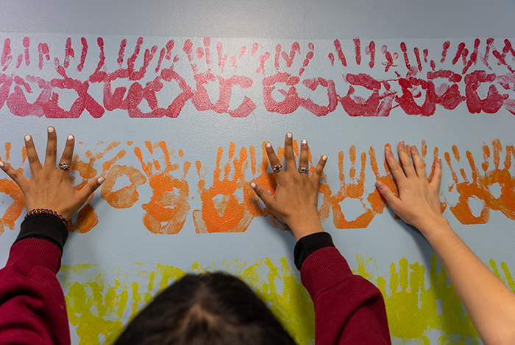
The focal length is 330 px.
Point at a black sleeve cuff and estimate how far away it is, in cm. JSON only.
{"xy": [44, 229], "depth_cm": 54.6}
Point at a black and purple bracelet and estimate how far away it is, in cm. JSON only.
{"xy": [45, 212], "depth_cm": 56.1}
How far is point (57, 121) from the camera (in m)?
0.636
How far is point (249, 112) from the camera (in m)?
0.660
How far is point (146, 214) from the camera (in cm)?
62.3
